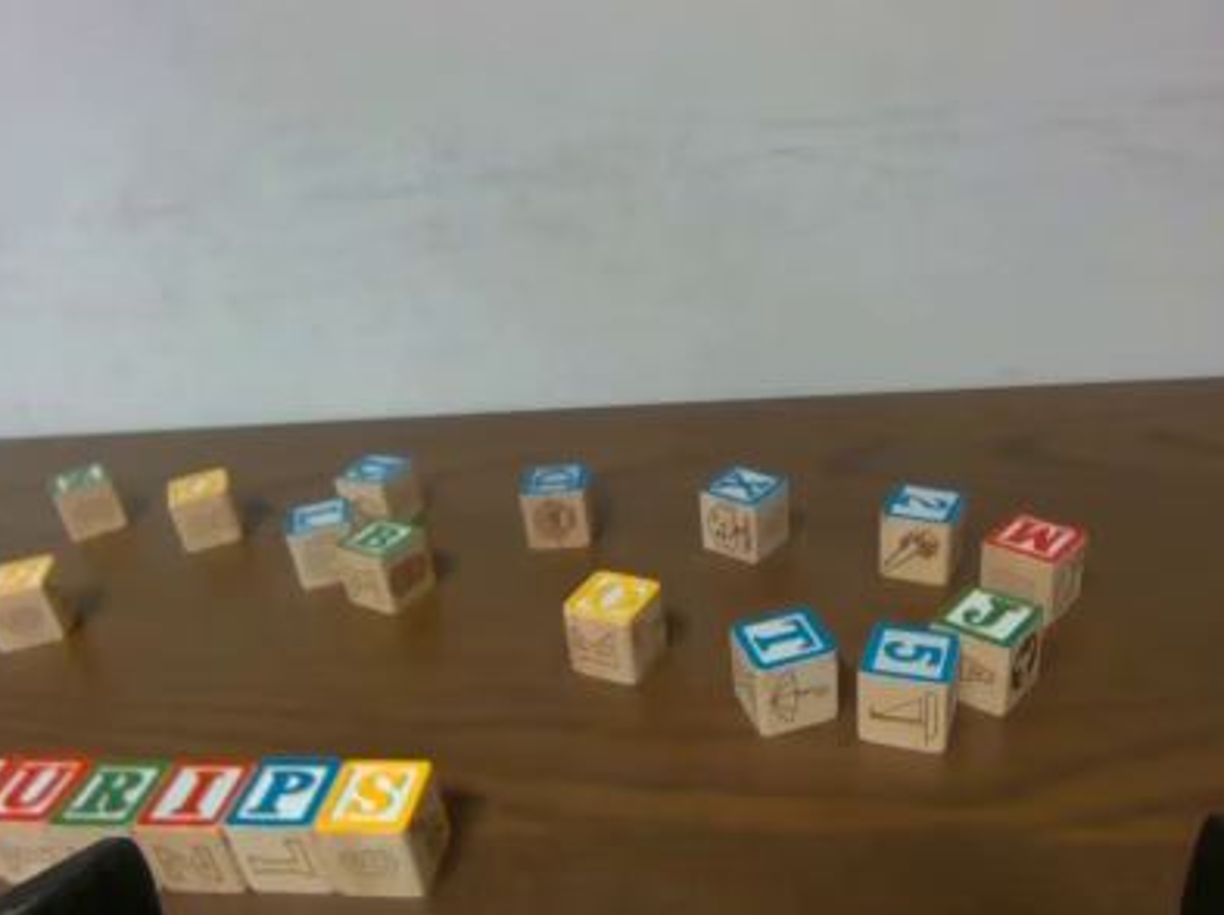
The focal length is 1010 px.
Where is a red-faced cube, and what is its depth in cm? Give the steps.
Position in the image: (1038, 549)
Opposite edges: (982, 551), (1081, 580)
Span in the image = sqrt((1081 - 982)**2 + (580 - 551)**2) = 103 px
True span ~ 4.1 cm
Depth = focal length * true span / span in the image = 1010 * 4.1 / 103 = 40.2 cm
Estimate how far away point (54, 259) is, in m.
0.636
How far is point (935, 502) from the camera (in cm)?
43.1
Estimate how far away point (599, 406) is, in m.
0.639
